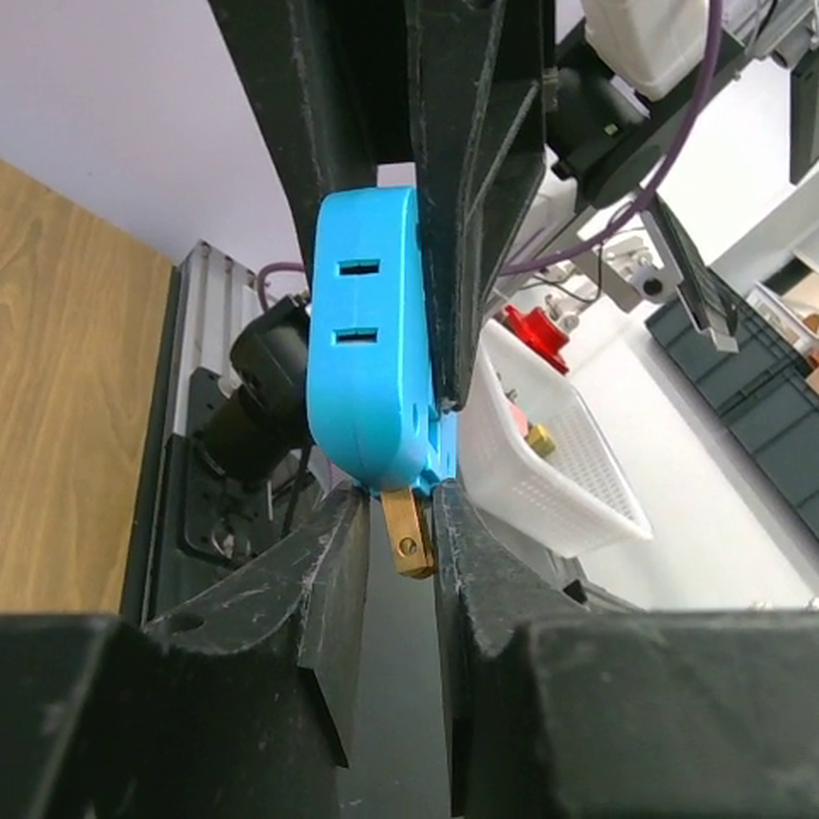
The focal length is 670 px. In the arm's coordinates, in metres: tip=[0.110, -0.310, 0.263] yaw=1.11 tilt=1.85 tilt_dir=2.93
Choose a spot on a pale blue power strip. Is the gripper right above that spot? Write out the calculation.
Pale blue power strip: at (377, 422)
Going straight down, the gripper lands at: (400, 491)
Error right in the picture ≈ -0.023 m
Error up in the picture ≈ -0.027 m (measured parallel to the ground, though from here the point appears above the landing spot)
Picture right, in the arm's axes = (cos(yaw), sin(yaw)) = (cos(1.11), sin(1.11)) = (0.445, 0.896)
Picture up, in the arm's axes = (-sin(yaw), cos(yaw)) = (-0.896, 0.445)
Move = error right · picture right + error up · picture up = -0.023 · (0.445, 0.896) + (-0.027) · (-0.896, 0.445) = (0.014, -0.033) m
New position = tip + move = (0.110, -0.310) + (0.014, -0.033) = (0.124, -0.343) m
Distance to move = √(0.014² + (-0.033)²) = 0.036 m
Lined up (within 0.02 m)? 0.036 ≥ 0.02, so no
